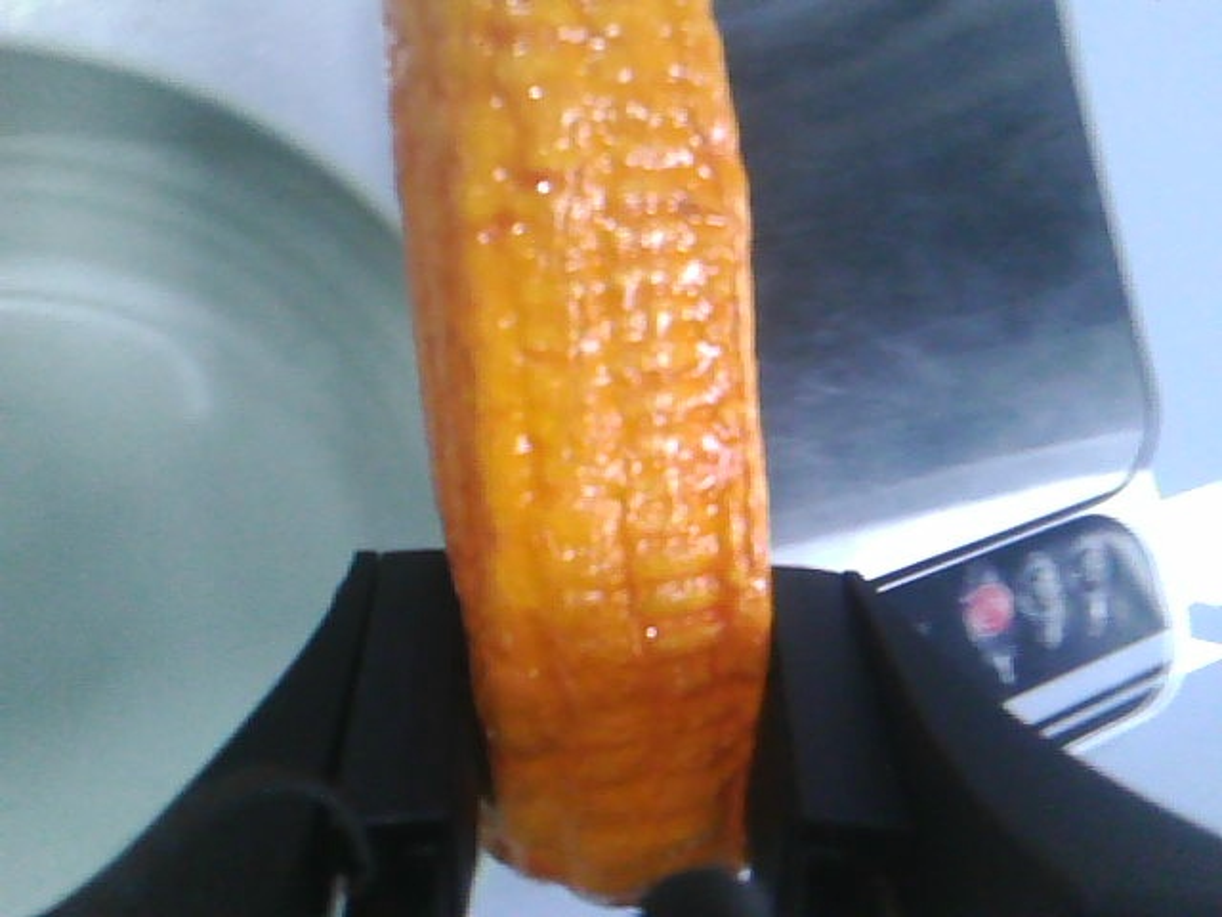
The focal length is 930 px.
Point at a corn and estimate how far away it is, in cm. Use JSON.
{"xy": [575, 182], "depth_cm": 8.7}
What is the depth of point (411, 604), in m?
0.10
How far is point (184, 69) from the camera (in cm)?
19.5
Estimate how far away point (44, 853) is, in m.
0.17
